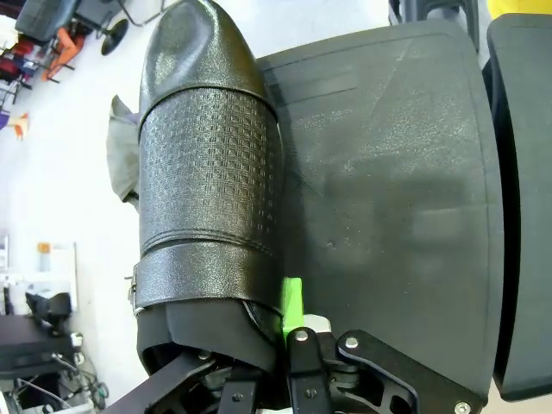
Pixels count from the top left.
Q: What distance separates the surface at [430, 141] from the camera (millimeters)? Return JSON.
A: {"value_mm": 153}
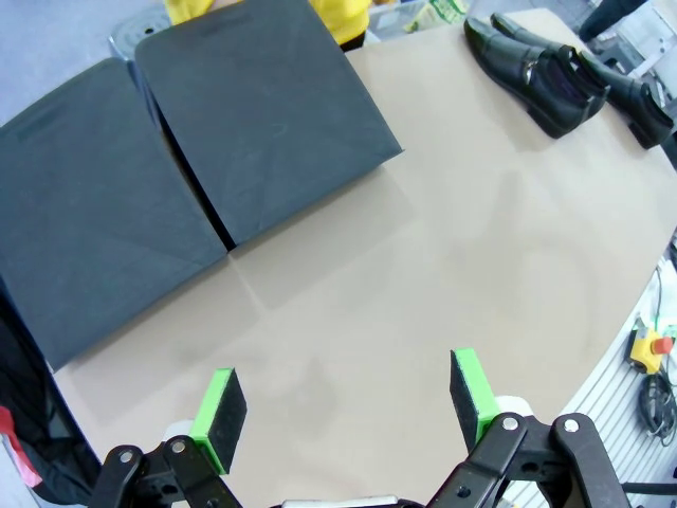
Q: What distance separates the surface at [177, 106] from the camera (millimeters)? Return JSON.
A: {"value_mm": 336}
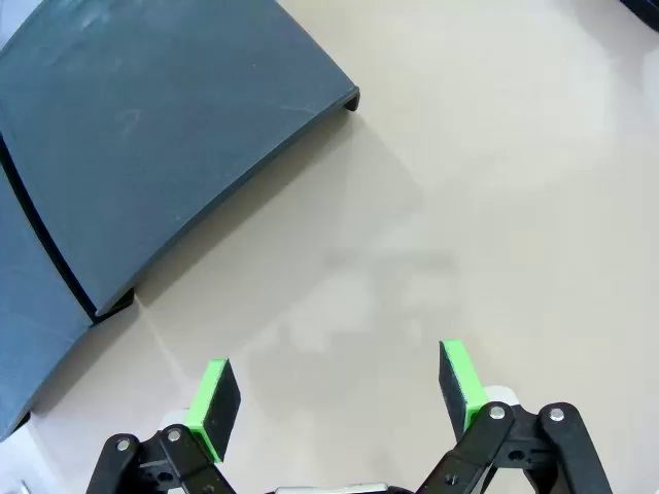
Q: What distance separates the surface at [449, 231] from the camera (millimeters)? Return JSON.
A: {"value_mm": 238}
